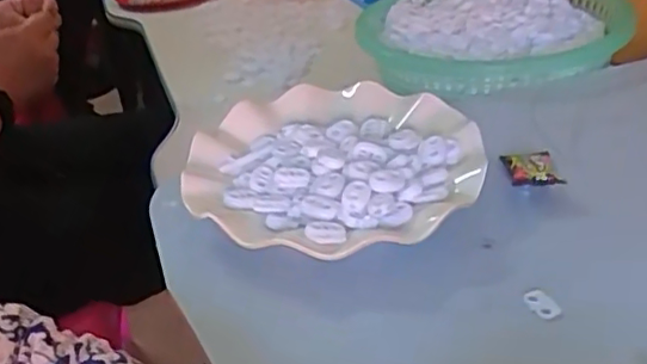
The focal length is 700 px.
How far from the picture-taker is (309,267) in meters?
0.368

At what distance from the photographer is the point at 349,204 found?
1.292ft

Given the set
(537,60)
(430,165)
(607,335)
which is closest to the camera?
(607,335)

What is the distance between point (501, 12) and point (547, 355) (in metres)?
0.414

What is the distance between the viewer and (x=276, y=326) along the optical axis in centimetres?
36.3

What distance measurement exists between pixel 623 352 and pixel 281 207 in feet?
0.637

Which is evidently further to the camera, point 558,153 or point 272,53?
point 272,53

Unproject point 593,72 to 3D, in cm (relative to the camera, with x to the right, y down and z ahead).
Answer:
(21.6, -8.8, 56.4)

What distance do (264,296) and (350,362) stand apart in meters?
0.057

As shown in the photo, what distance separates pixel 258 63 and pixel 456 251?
0.540m

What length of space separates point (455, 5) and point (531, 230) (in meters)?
0.358

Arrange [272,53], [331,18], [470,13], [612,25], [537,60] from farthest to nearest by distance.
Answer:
1. [331,18]
2. [272,53]
3. [470,13]
4. [612,25]
5. [537,60]

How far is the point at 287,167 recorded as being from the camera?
1.428ft

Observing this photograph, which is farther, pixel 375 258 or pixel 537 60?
pixel 537 60

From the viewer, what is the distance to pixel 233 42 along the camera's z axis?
0.963m

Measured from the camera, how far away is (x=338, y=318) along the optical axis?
0.361 metres

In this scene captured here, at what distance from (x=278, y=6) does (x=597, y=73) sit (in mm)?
676

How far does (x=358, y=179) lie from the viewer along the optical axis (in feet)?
1.328

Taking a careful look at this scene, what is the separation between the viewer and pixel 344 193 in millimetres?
397

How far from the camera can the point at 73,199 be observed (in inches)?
37.06

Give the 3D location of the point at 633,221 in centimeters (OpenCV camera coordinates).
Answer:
(17.7, 2.2, 40.3)

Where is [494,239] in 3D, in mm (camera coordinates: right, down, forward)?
(96, 32, 394)

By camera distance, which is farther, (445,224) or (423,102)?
(423,102)
